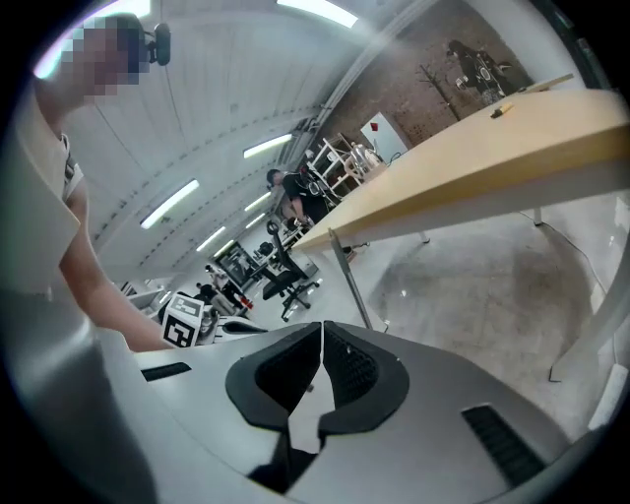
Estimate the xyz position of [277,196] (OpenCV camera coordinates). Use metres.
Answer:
(-1.536, -1.889, 4.981)

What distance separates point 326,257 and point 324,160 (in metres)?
3.359

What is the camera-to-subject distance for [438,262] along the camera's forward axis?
0.868 metres

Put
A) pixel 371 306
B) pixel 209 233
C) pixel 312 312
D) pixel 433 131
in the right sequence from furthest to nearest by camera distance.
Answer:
pixel 209 233, pixel 433 131, pixel 312 312, pixel 371 306

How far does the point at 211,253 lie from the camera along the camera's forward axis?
4.388m

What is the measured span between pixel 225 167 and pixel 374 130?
2912 millimetres

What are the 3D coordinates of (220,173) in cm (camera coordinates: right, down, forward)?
(-205.2, -155.3, 250.6)

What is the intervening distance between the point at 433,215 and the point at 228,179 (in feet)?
12.650

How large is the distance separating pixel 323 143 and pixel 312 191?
259.4 cm

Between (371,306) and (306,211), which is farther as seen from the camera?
(306,211)

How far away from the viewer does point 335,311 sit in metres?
1.263

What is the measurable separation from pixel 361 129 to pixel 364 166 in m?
2.321

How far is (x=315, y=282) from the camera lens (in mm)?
2083

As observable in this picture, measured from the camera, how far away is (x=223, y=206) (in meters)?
3.689

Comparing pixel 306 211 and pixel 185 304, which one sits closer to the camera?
pixel 185 304

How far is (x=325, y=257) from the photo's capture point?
0.665 metres

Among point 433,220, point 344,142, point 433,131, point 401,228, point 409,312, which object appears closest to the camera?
point 433,220

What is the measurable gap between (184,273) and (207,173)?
143.26 inches

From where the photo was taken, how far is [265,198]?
16.031 ft

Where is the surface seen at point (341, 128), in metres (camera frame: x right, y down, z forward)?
(0.456, -2.704, 2.761)

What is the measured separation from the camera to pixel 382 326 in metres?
0.782

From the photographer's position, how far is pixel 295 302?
1.918 m

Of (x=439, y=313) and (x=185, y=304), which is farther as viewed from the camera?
(x=439, y=313)
